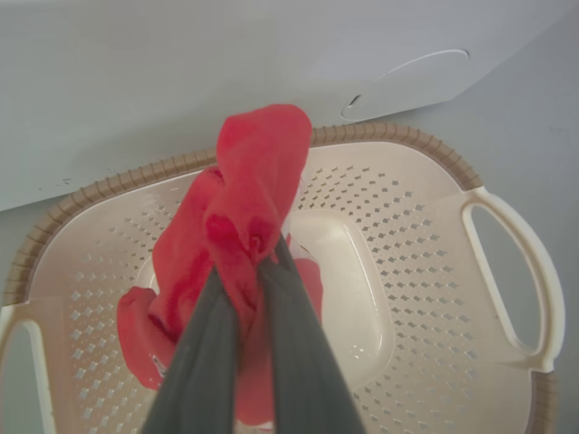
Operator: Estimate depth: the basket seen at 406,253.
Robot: About 30.9 cm from the camera.
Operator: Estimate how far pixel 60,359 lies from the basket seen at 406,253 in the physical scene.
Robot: About 29.4 cm, straight-line.
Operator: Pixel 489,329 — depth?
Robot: Somewhere near 23.9 cm.
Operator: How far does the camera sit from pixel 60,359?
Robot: 16.5 cm or so.
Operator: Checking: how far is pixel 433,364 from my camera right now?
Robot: It's about 28.6 cm away.
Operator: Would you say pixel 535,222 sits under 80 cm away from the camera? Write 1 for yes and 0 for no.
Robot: 1
